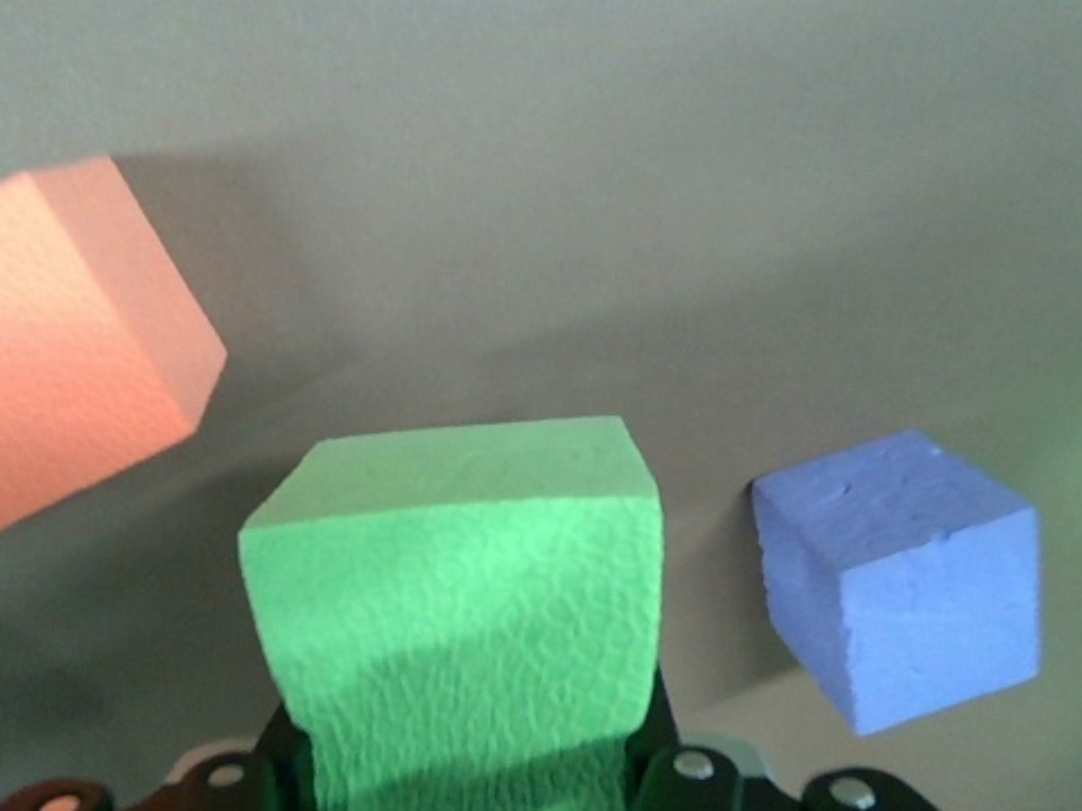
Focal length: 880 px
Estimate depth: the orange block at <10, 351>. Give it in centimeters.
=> 16.6
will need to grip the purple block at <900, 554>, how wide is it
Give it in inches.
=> 3.3
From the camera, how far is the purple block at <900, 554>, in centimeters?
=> 23.3
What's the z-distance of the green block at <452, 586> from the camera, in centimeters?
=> 12.2
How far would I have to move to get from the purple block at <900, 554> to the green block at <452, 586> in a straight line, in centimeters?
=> 15.7
